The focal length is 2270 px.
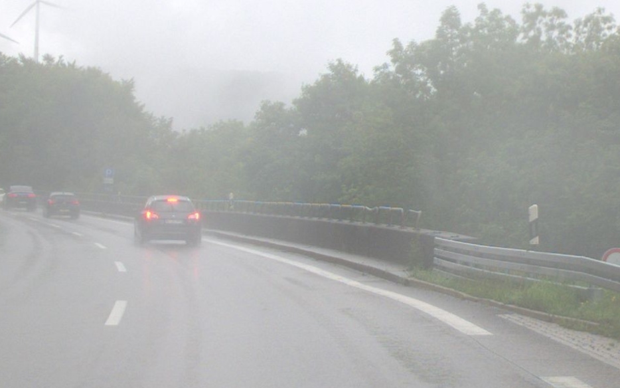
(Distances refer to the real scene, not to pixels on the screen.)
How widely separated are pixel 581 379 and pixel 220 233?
156 feet

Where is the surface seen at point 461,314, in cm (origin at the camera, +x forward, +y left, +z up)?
(2892, -193, -153)

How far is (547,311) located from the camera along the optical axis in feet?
93.7

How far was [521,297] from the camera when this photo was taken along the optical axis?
30888 mm

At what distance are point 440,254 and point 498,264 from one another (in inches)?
191

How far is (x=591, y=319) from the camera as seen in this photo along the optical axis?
2650 centimetres

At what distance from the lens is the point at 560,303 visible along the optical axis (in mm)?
28470

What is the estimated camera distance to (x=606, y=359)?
69.9ft

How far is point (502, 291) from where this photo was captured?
3250 cm

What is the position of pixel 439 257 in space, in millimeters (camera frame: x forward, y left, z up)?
(42496, -2419, -1174)

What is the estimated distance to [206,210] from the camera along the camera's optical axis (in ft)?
216

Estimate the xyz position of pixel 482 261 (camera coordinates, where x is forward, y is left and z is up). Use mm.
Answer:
(39016, -2969, -1148)

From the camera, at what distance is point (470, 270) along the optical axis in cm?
3643

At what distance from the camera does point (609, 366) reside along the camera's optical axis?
20.5 meters
